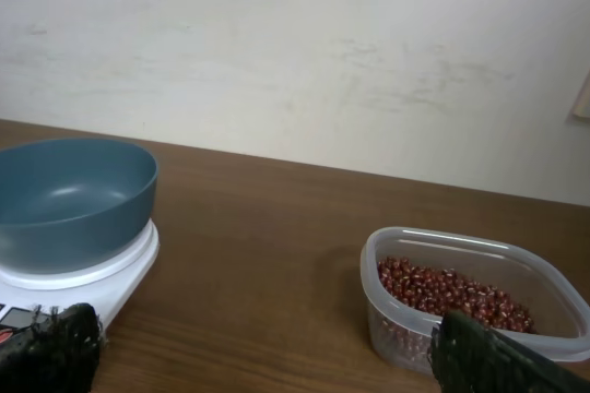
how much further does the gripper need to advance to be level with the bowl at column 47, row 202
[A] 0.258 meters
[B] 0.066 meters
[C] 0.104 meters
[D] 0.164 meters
[A] 0.258 meters
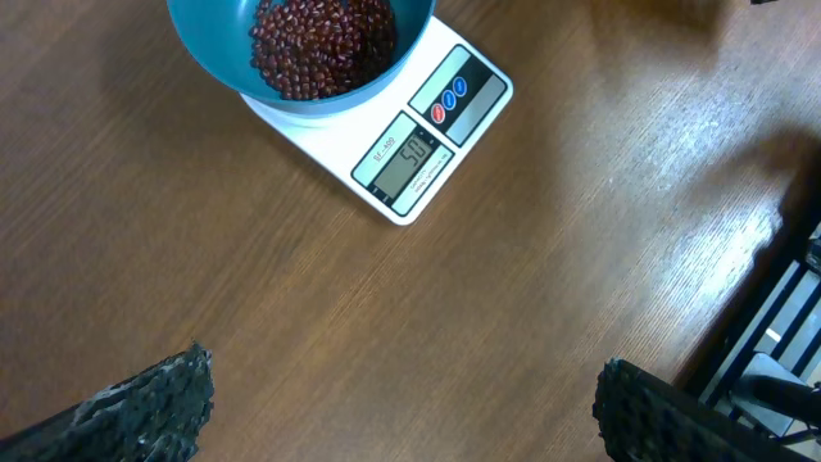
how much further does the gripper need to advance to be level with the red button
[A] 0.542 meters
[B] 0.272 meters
[B] 0.272 meters
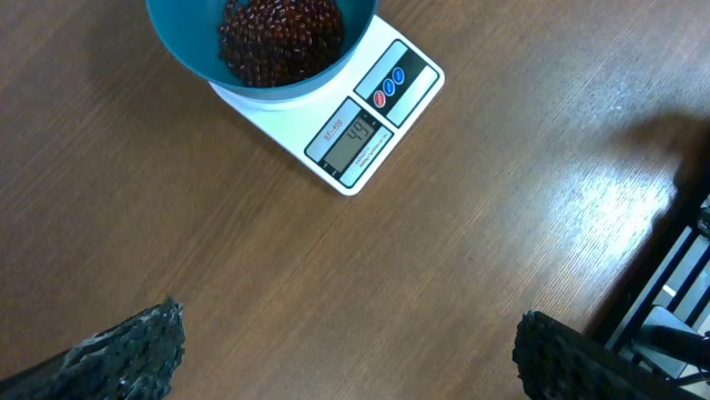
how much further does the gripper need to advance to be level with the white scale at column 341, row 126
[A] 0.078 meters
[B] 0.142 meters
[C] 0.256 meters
[C] 0.256 meters
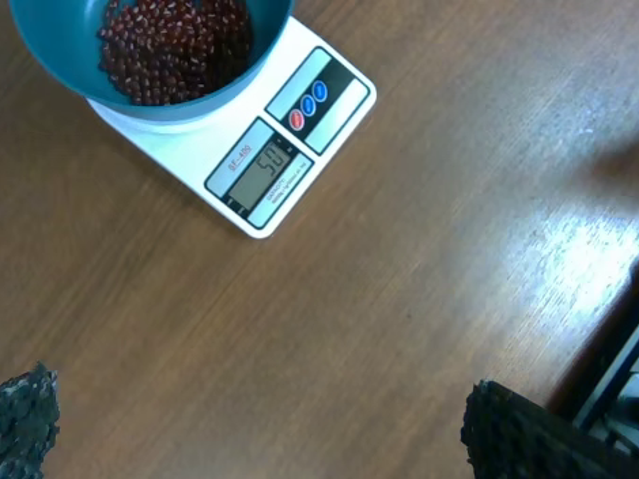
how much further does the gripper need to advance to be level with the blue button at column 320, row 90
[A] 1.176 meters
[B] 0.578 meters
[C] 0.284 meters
[C] 0.284 meters
